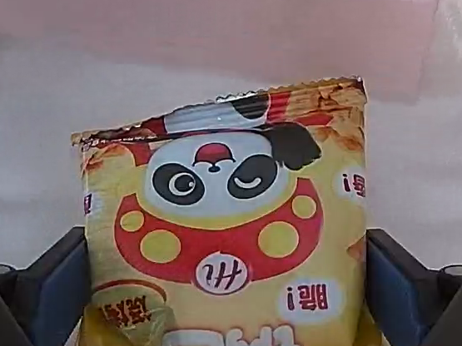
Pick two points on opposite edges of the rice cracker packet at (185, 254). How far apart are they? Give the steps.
Physical size ≈ 5.4 cm
Opposite edges: (89, 254), (364, 254)
Apparent size = 364 − 89 = 275 px
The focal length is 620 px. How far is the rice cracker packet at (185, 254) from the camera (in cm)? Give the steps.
Depth = focal length × physical size ÷ apparent size = 620 × 5.4 ÷ 275 = 12.2 cm
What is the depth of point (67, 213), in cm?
21.3
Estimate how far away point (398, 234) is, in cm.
20.3
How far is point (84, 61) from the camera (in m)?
0.271
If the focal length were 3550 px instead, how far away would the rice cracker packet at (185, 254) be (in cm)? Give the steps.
Depth = focal length × physical size ÷ apparent size = 3550 × 5.4 ÷ 275 = 69.7 cm
